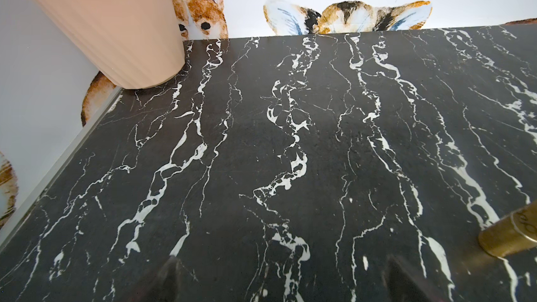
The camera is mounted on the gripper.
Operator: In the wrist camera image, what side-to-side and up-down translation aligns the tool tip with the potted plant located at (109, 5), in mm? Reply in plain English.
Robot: Move 177 millimetres to the left and 113 millimetres up to align with the potted plant located at (109, 5).
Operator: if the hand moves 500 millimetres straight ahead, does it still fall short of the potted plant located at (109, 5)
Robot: no
